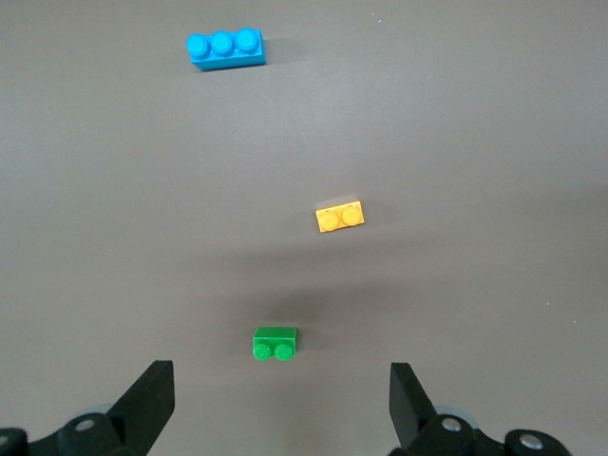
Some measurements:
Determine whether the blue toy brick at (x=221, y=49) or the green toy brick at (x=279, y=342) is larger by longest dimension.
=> the blue toy brick
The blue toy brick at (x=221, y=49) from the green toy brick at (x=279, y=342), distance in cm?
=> roughly 40.4 centimetres
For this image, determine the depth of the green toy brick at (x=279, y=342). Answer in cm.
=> roughly 53.9 centimetres
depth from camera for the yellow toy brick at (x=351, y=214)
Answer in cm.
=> roughly 49.5 centimetres
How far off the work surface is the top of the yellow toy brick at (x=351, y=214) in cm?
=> roughly 4.9 centimetres
